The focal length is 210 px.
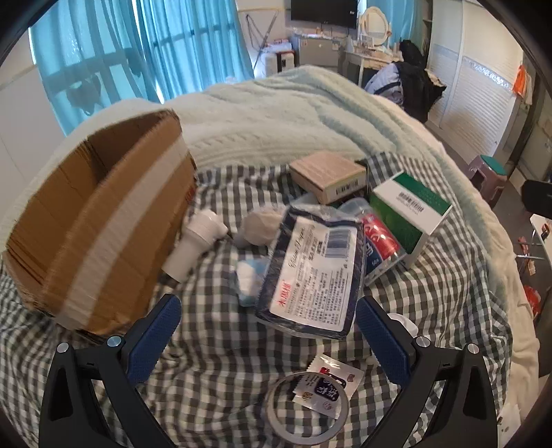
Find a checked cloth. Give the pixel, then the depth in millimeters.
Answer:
(220, 344), 190 millimeters

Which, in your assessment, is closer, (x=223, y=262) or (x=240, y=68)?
(x=223, y=262)

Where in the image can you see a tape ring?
(306, 406)

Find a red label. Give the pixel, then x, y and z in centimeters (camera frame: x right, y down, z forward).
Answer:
(379,244), at (11.1, 0.9, 19.2)

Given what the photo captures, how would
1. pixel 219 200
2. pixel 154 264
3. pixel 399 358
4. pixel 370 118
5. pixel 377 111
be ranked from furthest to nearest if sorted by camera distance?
pixel 377 111 → pixel 370 118 → pixel 219 200 → pixel 154 264 → pixel 399 358

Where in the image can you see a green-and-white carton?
[410,214]

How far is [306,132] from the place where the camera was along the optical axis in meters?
0.37

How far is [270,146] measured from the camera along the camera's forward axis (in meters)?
0.35

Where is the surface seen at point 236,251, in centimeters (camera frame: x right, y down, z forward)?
(-4.1, 2.0, 26.7)

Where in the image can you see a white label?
(310, 272)

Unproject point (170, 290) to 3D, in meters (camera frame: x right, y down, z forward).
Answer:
(-0.116, 0.065, 0.227)

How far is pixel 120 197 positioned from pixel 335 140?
0.36m

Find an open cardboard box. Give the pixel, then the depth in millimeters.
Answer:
(92, 220), 132 millimeters

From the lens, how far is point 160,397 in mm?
162

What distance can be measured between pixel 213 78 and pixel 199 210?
221.8 cm

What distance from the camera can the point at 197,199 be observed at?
0.31 metres

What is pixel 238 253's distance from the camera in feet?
0.87

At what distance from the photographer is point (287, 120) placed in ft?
1.40

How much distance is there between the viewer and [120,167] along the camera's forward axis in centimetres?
16.2

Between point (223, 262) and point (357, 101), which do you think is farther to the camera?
point (357, 101)

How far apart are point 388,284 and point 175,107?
0.71 m

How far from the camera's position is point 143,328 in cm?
6.9

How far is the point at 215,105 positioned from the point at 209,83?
1.84m
